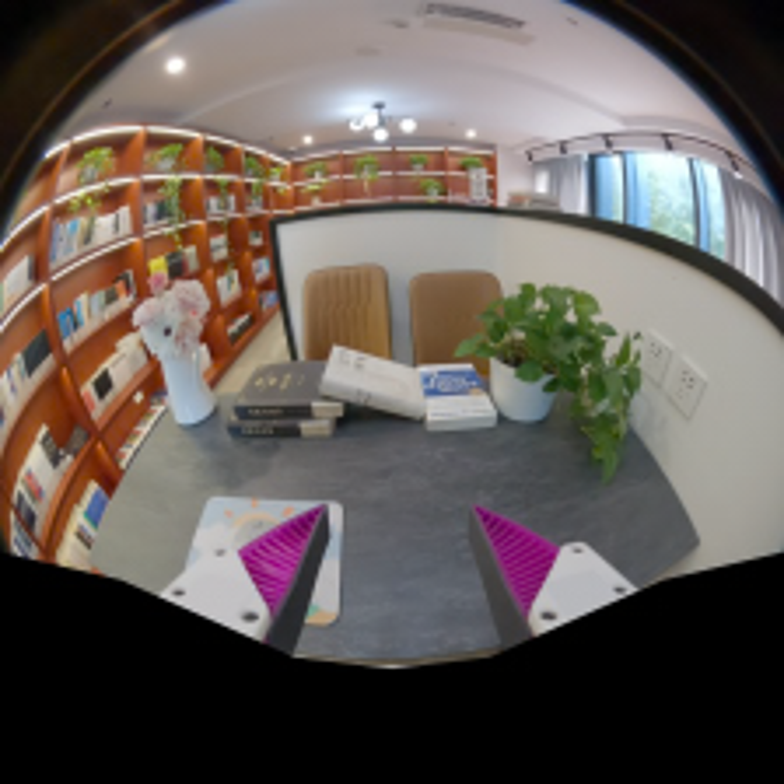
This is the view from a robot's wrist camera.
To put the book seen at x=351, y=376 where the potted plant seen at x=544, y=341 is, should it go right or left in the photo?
right
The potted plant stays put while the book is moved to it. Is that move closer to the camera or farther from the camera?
closer
